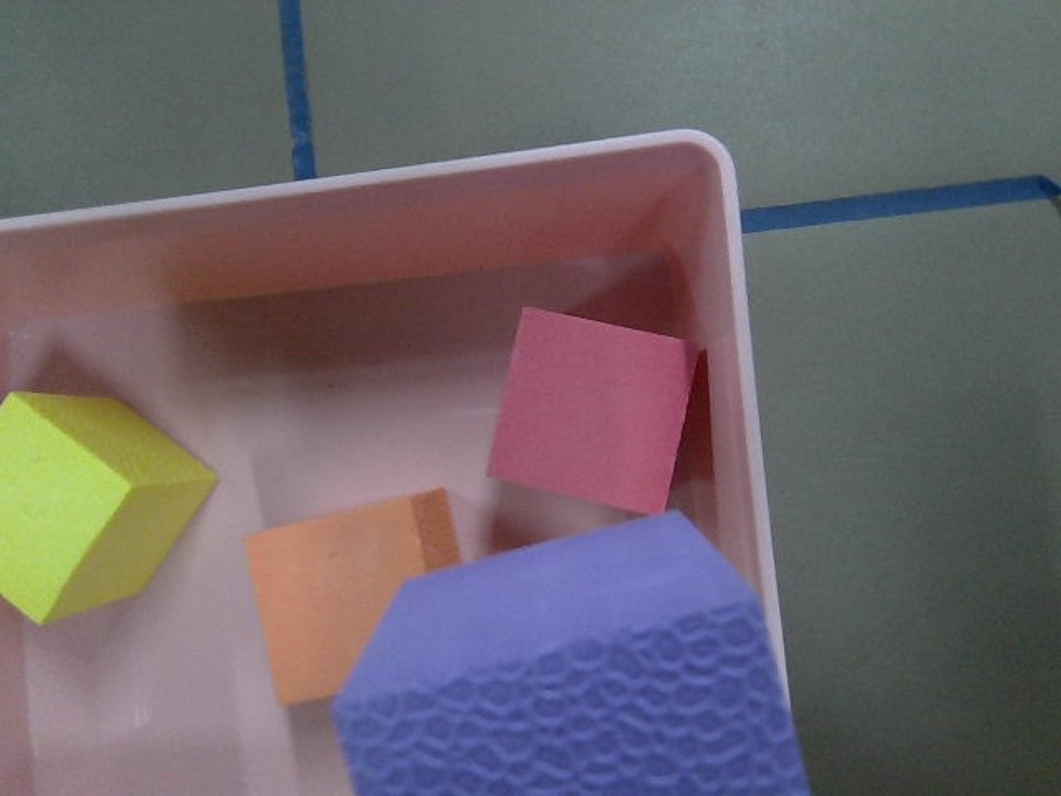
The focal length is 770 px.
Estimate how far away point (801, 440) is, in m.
0.32
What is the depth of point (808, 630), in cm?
31.2
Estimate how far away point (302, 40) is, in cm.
34.7
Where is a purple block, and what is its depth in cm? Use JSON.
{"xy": [599, 662], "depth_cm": 9.8}
